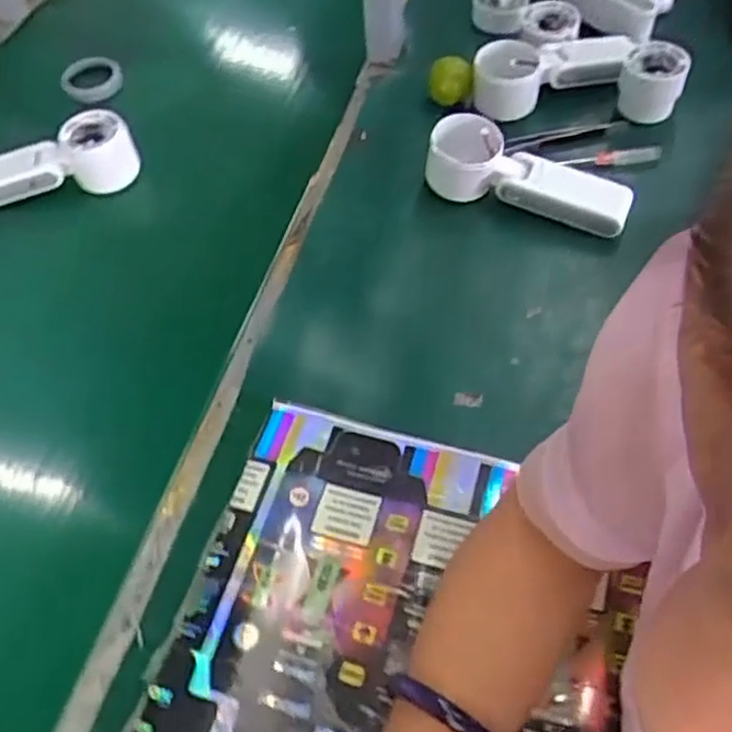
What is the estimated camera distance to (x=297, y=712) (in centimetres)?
42.7

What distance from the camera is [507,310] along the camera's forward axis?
567 millimetres

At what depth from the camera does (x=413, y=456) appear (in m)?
0.505

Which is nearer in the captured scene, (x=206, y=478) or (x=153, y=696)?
(x=153, y=696)

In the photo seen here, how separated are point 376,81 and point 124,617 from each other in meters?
0.514

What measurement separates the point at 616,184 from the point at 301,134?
126.9 centimetres

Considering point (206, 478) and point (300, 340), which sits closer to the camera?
point (206, 478)

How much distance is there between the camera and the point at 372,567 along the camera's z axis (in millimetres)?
469

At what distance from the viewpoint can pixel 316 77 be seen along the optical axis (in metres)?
1.569

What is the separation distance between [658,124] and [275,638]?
1.729 ft

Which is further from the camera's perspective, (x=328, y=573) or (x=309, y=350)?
(x=309, y=350)

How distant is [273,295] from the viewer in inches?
23.32

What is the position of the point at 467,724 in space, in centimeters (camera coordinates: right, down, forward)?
(4.9, 17.5, 36.3)

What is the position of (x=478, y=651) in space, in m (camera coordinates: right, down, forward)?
(0.060, 0.153, 0.399)

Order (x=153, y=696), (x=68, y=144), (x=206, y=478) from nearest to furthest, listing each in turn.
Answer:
(x=153, y=696) < (x=206, y=478) < (x=68, y=144)

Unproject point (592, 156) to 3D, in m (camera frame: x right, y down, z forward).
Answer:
(0.195, -0.180, 0.641)

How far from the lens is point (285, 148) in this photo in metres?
1.777

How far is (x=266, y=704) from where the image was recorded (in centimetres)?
42.8

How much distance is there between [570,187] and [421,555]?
1.045 feet

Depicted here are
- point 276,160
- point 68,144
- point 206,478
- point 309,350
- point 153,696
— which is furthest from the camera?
point 276,160

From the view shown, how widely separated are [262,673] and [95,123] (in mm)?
490

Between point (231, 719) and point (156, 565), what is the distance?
10.6 centimetres

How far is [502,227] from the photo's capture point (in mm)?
602
